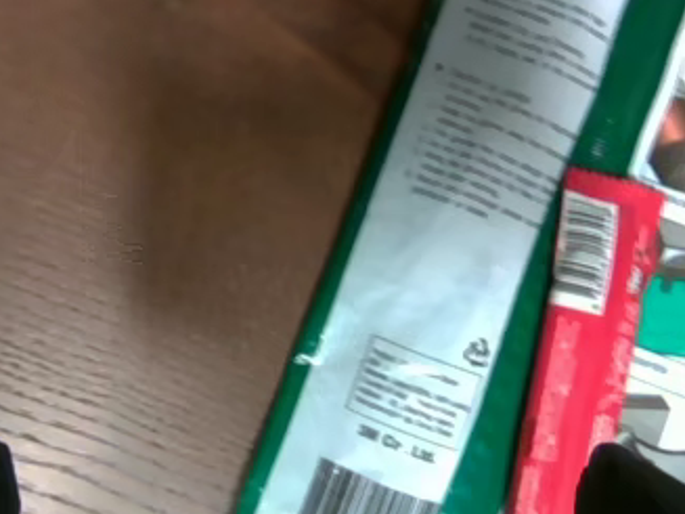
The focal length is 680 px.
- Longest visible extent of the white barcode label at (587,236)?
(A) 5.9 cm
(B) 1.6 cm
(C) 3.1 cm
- C
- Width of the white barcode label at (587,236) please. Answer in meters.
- 0.015 m.
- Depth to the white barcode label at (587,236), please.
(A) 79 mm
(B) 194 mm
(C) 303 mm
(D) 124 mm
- B
